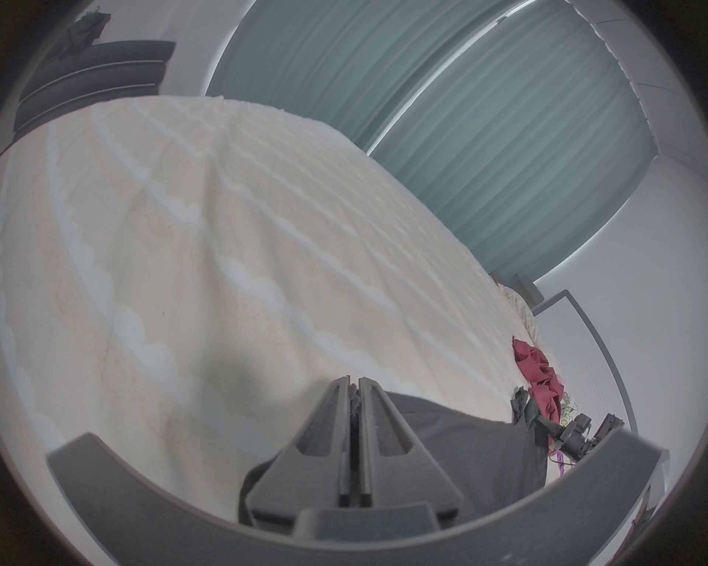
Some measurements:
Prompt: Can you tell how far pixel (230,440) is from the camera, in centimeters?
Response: 6.2 cm

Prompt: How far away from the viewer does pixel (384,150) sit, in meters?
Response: 1.100 m

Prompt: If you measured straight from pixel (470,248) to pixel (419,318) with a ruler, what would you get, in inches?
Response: 58.1 in

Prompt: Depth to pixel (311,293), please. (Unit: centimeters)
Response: 14.7 cm

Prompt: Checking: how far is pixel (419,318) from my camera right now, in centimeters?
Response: 22.5 cm

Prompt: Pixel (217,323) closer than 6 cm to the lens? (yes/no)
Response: No

